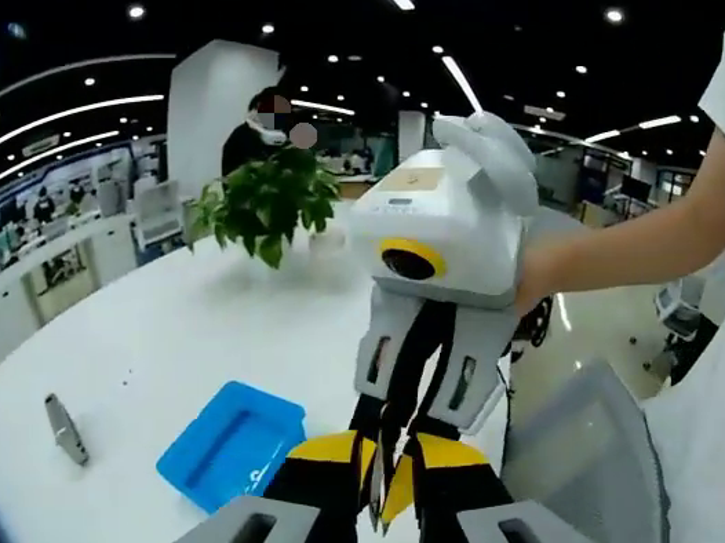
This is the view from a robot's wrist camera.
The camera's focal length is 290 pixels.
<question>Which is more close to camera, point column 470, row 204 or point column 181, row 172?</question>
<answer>Point column 470, row 204, it seems.</answer>
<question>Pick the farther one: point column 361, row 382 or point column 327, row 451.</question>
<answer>That would be point column 361, row 382.</answer>
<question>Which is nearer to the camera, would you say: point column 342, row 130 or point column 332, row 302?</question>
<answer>That would be point column 332, row 302.</answer>
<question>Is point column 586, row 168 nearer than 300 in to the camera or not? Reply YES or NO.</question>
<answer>YES</answer>
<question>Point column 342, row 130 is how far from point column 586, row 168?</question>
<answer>171.1 in</answer>
